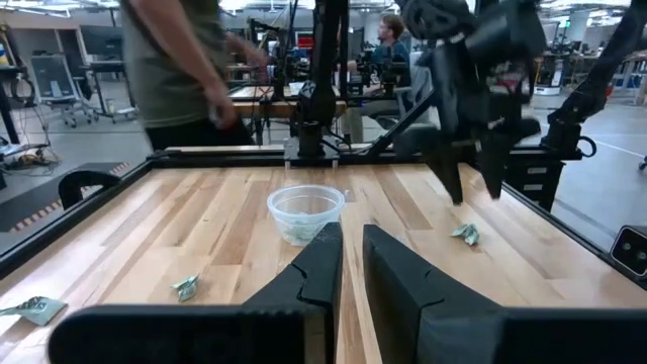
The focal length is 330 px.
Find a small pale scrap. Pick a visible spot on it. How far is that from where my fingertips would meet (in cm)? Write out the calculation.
Where the fingertips would meet: at (356, 242), depth ≈ 11.0 cm
Small pale scrap: at (38, 308), depth ≈ 32.5 cm
Ahead = object depth − fingertip depth = 32.5 − 11.0 = 21.5 cm
Right of the fingertips ≈ -29.8 cm
Down from the fingertips ≈ 10.5 cm
Distance = √(ahead² + right² + down²) = √(21.5² + (-29.8)² + 10.5²) = 38.2 cm
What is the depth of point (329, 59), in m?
0.652
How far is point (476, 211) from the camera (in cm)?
53.8
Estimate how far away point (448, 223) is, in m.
0.499
